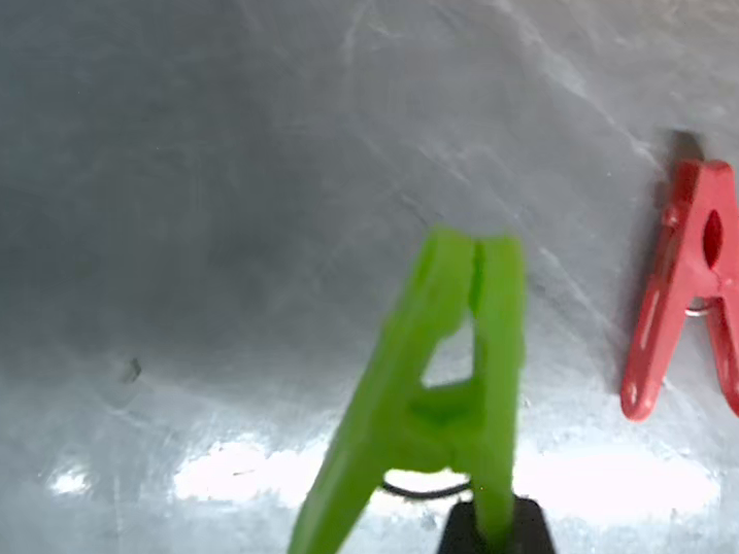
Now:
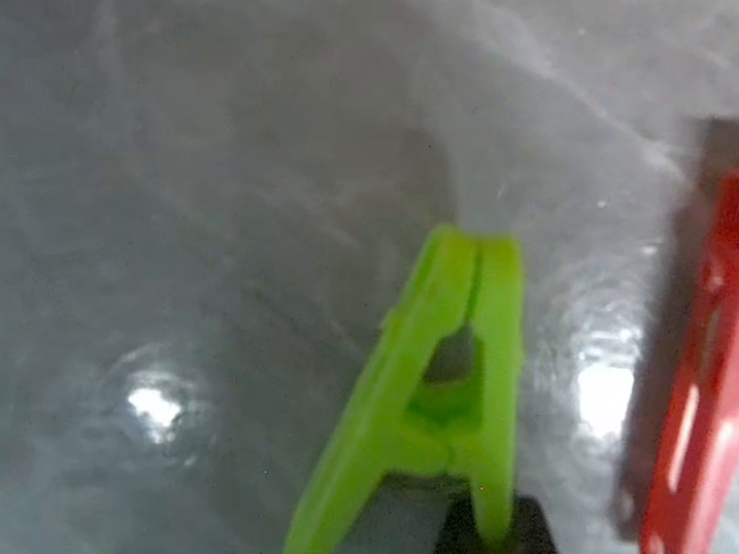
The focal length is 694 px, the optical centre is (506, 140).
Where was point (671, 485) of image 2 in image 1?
[641, 346]
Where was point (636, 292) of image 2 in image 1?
[626, 229]
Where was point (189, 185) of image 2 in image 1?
[379, 137]
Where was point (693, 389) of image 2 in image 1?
[656, 290]
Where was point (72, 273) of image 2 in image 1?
[308, 181]
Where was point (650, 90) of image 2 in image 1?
[639, 109]
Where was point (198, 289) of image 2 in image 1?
[376, 199]
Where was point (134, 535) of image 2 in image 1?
[319, 349]
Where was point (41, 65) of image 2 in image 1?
[310, 62]
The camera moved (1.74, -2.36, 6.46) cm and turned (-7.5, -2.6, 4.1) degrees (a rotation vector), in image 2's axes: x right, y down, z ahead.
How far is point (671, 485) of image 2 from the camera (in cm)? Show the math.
Same point in image 1: (641, 346)
Lens distortion: small, but non-square pixels can throw off triangulation
Depth by eye ≈ 9.5 cm
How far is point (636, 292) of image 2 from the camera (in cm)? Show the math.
Same point in image 1: (626, 229)
Lens distortion: small, but non-square pixels can throw off triangulation
Depth by eye ≈ 9.6 cm
